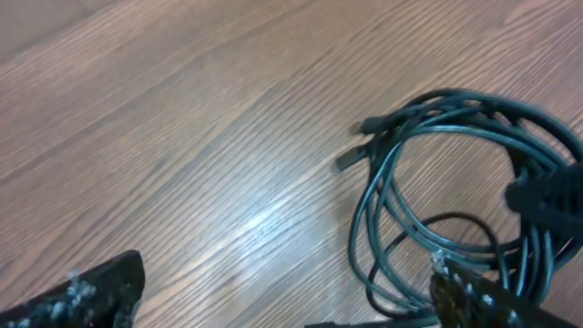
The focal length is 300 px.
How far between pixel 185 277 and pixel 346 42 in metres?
0.367

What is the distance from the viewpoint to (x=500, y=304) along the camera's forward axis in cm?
6.6

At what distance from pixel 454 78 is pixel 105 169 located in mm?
465

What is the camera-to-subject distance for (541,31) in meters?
0.444

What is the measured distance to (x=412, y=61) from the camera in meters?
0.415

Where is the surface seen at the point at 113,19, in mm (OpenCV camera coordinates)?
(-257, -208, 420)

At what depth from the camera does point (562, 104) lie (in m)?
0.400

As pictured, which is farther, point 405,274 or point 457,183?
point 457,183

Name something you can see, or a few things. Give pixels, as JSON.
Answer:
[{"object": "cables", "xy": [465, 103]}]

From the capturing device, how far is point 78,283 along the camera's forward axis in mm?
69

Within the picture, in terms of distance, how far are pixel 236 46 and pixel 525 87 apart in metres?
0.406

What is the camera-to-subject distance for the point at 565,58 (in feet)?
1.400

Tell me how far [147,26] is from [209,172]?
0.796ft

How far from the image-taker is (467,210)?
34.5cm

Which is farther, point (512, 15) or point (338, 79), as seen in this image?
point (512, 15)

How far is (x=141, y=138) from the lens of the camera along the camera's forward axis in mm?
360

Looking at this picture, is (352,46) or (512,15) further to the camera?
(512,15)

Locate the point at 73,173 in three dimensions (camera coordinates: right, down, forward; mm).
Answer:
(-256, 11, 342)
